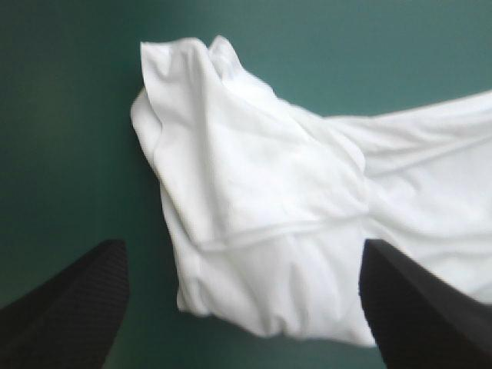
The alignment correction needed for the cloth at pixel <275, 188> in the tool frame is 3cm right and 5cm down.
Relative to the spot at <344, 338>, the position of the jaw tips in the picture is higher.
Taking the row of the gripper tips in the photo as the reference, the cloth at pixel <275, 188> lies above it.
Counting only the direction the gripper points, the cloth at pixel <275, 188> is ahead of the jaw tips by 18cm.
